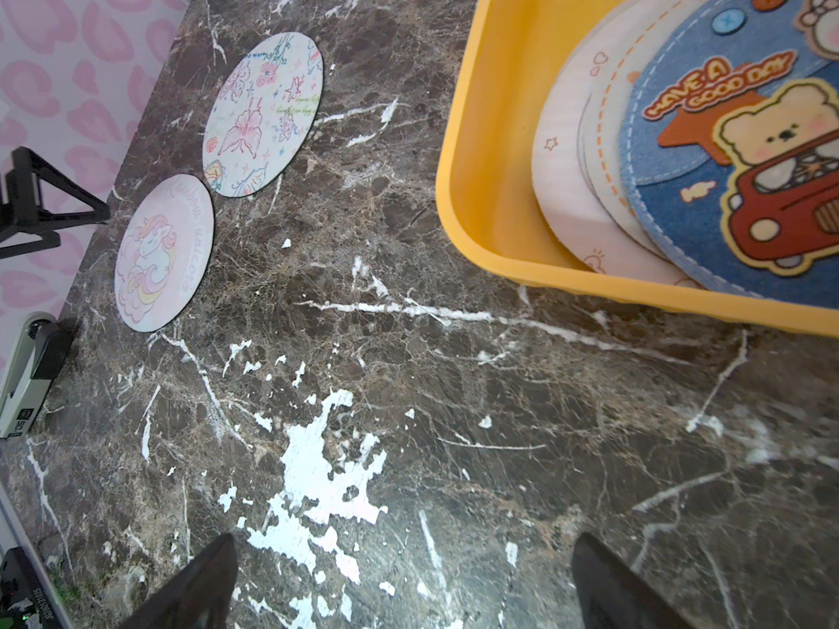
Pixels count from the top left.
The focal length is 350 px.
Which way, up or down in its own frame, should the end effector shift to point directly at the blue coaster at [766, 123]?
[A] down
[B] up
B

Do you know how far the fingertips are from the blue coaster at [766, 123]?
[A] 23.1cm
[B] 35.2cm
A

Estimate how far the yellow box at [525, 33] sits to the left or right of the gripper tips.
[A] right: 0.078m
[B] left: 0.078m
A

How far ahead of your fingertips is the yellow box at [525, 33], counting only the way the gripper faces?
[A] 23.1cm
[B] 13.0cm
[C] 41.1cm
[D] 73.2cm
A

